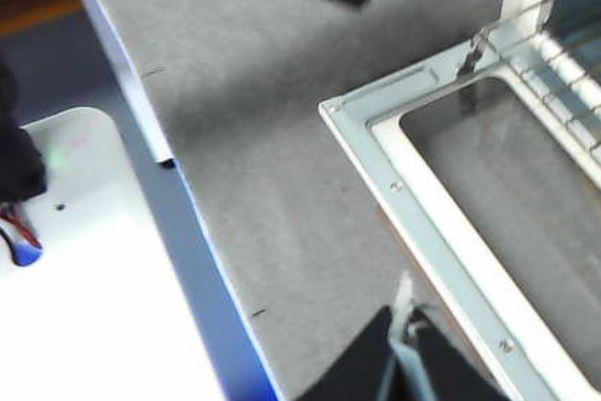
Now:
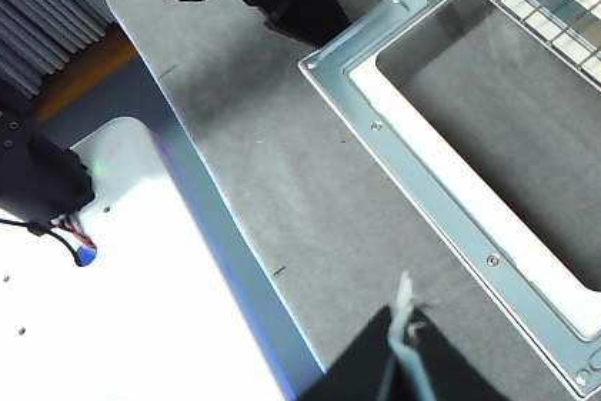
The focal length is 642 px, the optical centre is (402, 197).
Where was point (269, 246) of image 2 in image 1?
[248, 284]
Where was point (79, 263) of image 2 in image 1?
[16, 261]
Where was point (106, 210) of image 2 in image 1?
[59, 208]
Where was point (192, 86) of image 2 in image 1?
[180, 95]
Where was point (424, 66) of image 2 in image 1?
[436, 135]
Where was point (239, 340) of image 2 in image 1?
[202, 382]
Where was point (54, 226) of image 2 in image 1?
out of view
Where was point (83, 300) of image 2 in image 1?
[13, 305]
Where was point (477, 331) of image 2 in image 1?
out of view
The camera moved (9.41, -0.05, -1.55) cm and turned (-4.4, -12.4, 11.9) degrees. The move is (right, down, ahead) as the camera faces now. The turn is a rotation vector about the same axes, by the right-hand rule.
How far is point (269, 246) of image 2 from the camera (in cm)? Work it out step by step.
In image 1: (248, 284)
Lens distortion: small
With the camera's turn undone = (248, 284) rotated by (4.4, 12.4, -11.9) degrees = (405, 248)
Disparity in x = 405 - 269 = 136 px
Pixels from centre = 405 - 402 = 3 px
Depth = (focal length × move right - pixels from centre × move ahead) / disparity = (642 × 9.41 - 3 × (-1.55)) / 136 = (6041.22 - (-4.65)) / 136 = 6045.87 / 136 = 44.5 cm
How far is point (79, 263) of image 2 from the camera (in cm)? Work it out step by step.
In image 1: (16, 261)
Lens distortion: small
With the camera's turn undone = (16, 261) rotated by (4.4, 12.4, -11.9) degrees = (201, 265)
Disparity in x = 201 - 79 = 122 px
Pixels from centre = 201 - 402 = -201 px
Depth = (focal length × move right - pixels from centre × move ahead) / disparity = (642 × 9.41 - (-201) × (-1.55)) / 122 = (6041.22 - 311.55) / 122 = 5729.67 / 122 = 47.0 cm
